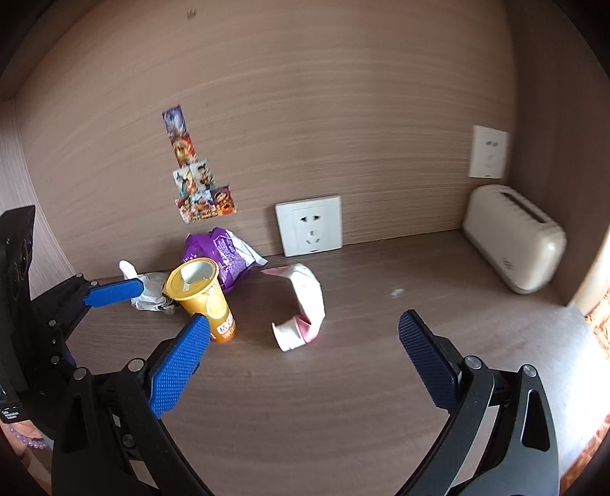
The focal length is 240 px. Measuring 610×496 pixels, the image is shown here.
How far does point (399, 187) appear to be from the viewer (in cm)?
30.0

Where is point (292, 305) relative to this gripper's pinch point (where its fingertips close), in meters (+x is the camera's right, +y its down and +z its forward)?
(-0.015, 0.029, 0.147)

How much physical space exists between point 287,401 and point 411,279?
210mm

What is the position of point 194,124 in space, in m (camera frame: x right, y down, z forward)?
(-0.132, -0.152, 0.230)

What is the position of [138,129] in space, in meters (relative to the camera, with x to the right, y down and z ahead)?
(-0.216, -0.158, 0.219)

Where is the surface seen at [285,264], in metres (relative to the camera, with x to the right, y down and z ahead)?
(-0.026, 0.021, 0.337)

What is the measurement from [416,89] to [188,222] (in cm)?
36.1

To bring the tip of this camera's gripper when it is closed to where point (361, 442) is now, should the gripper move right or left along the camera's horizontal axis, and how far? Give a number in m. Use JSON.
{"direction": "right", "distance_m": 0.047}

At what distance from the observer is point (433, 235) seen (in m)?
0.346

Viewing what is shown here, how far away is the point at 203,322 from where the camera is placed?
10.3 cm

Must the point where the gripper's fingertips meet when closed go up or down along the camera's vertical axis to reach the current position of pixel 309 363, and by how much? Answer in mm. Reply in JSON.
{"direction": "down", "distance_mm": 74}

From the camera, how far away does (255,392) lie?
0.625 feet

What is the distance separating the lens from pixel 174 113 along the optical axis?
21.7 cm

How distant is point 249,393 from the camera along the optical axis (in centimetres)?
19.0

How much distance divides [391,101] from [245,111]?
0.574 feet

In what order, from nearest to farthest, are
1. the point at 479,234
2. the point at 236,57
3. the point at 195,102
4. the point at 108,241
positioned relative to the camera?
the point at 236,57, the point at 195,102, the point at 479,234, the point at 108,241

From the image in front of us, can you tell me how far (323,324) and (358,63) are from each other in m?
0.302

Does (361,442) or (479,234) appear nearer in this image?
(361,442)

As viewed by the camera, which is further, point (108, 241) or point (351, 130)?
point (108, 241)

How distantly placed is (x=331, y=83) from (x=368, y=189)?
0.147m

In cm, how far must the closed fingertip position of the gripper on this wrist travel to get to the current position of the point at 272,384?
11.8

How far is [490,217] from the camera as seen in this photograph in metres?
0.256

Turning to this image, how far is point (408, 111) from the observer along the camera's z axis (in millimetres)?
234

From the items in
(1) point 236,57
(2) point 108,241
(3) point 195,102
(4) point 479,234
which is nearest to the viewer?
(1) point 236,57

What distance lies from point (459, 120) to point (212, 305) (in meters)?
0.385

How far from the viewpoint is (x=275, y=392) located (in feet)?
0.622
